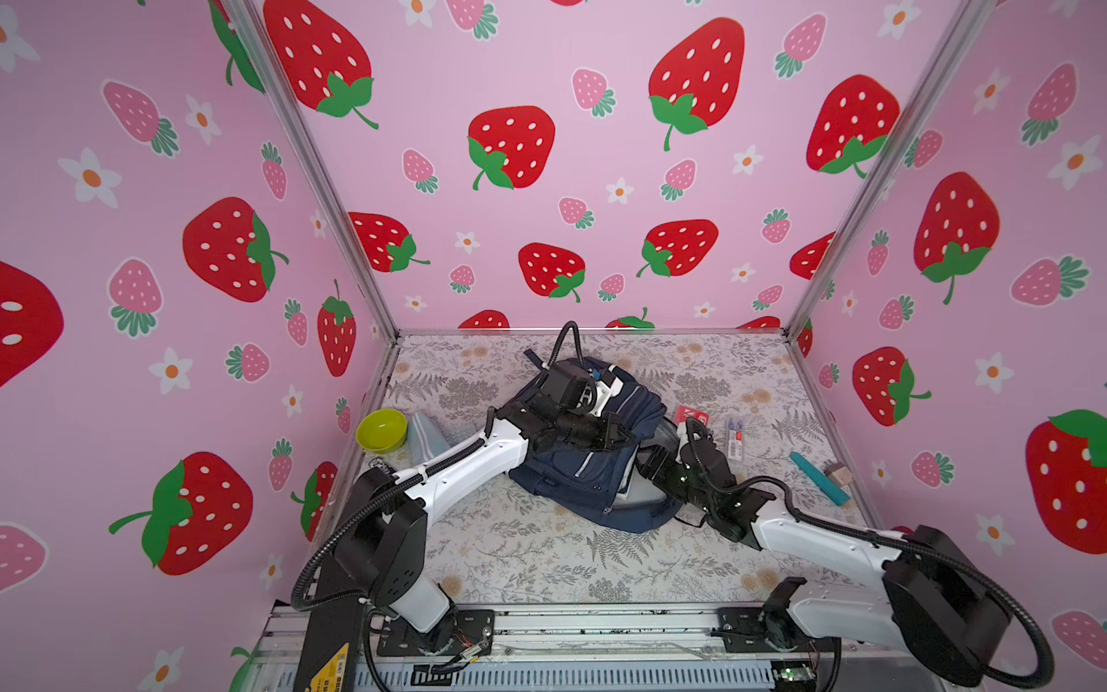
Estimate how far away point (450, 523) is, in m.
0.885
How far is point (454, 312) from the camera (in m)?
1.233
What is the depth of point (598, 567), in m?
0.831
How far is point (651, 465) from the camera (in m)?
0.777
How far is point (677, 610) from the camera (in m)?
0.789
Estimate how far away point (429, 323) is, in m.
1.261
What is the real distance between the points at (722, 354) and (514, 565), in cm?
78.1
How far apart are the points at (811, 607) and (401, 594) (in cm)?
56.1
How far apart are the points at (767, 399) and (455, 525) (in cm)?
82.0
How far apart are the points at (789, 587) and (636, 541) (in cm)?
28.6
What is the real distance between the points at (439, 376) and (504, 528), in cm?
46.2
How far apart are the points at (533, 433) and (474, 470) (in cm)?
10.3
